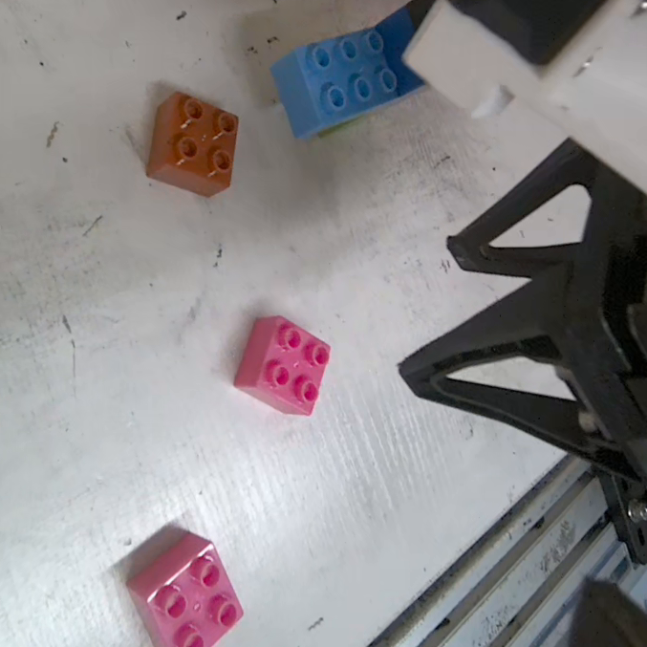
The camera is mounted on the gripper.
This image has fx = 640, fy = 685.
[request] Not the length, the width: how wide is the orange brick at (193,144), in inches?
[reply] 1.4 in
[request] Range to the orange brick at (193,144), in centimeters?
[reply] 26.4 cm
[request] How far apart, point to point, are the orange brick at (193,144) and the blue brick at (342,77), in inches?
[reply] 2.6 in
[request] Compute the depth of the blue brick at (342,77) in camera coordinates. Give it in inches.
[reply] 10.4 in
